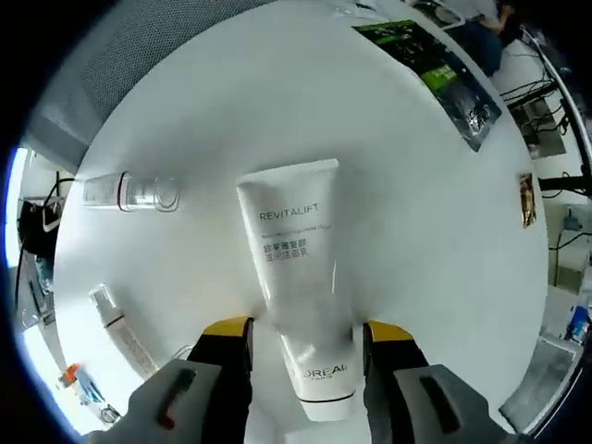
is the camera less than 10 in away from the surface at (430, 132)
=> Yes
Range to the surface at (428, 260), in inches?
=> 4.7 in
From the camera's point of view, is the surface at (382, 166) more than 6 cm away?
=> Yes
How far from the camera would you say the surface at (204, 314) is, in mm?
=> 120 mm
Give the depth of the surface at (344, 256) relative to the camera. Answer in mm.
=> 118 mm
